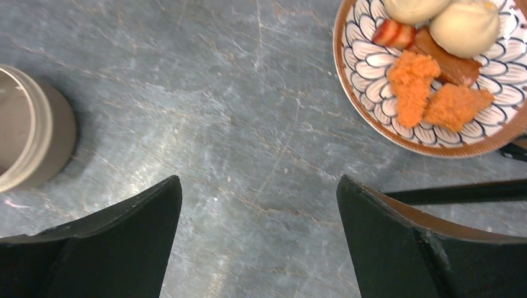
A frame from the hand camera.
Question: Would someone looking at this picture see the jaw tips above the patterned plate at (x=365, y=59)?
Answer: No.

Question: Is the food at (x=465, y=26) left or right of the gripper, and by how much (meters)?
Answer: Just about 0.179 m to the right.

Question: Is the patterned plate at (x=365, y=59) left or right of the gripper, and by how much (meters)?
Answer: Just about 0.106 m to the right.

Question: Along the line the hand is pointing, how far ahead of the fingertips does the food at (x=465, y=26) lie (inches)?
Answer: Roughly 5.9 in.

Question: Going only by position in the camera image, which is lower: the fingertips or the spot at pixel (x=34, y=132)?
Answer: The fingertips are lower in the camera image.

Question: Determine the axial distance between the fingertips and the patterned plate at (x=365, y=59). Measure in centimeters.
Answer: About 16.1 cm, forward only.

